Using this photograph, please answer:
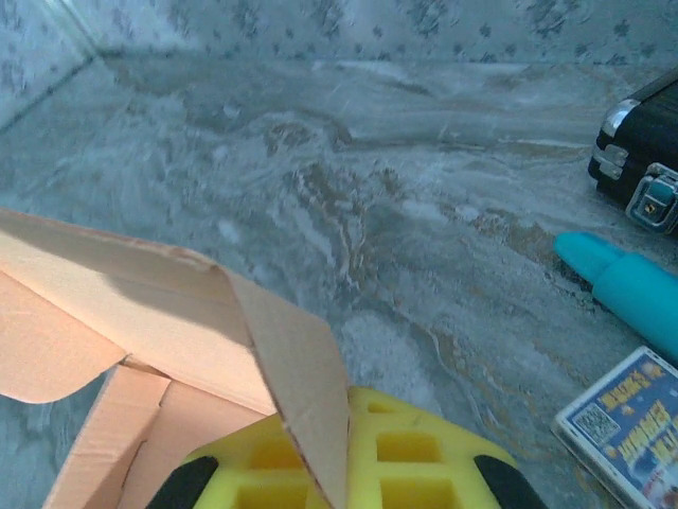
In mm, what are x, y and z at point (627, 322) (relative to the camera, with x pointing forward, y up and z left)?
(215, -36, -151)

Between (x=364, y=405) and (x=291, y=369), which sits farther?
(x=364, y=405)

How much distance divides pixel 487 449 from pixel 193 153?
0.417 metres

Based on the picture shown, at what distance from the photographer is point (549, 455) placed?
0.647 ft

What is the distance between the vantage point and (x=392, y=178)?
33.4cm

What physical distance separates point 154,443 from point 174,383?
3.2 cm

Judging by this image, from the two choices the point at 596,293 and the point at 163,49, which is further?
the point at 163,49

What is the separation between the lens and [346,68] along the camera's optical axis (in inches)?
17.75

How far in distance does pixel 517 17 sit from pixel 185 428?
43.4cm

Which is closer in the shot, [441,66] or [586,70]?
[586,70]

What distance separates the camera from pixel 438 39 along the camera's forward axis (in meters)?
0.433

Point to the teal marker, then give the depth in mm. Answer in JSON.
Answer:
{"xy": [625, 280], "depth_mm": 211}

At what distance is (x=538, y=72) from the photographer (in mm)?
373

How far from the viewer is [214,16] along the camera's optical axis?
0.527 metres

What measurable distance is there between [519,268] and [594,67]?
230mm

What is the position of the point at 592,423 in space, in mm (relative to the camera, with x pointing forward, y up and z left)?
(185, -76, -114)

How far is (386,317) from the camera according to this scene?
10.27 inches

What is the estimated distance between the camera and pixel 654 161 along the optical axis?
223 mm
